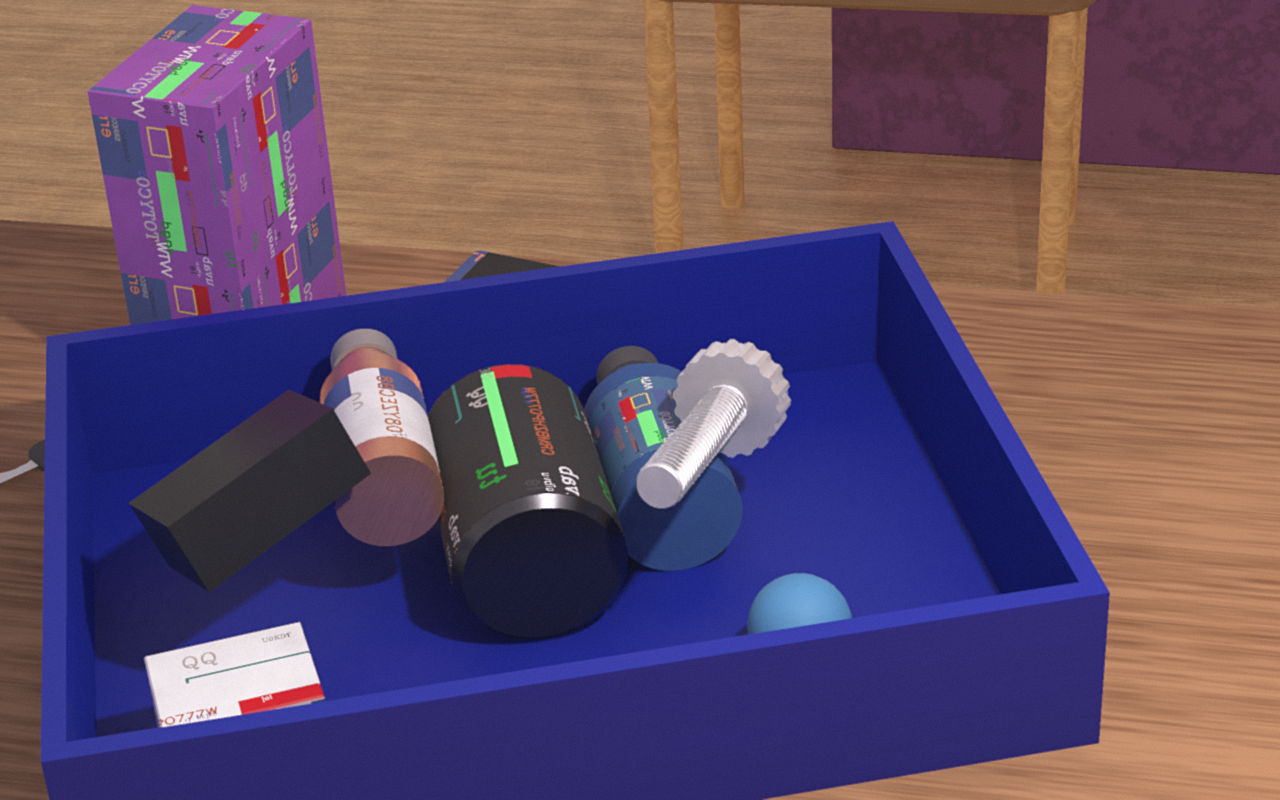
Which is the far one, the spot at (922, 228) or the block at (250, 489)? Answer: The spot at (922, 228)
Range to the bolt at (716, 417) in centimeters? Answer: 103.7 centimetres
How far back from the lens is the spot at (1012, 218) in centimeters? Answer: 284.8 centimetres
How far into the scene is the can at (524, 504), counting from the camera in centimeters? Answer: 101.5 centimetres
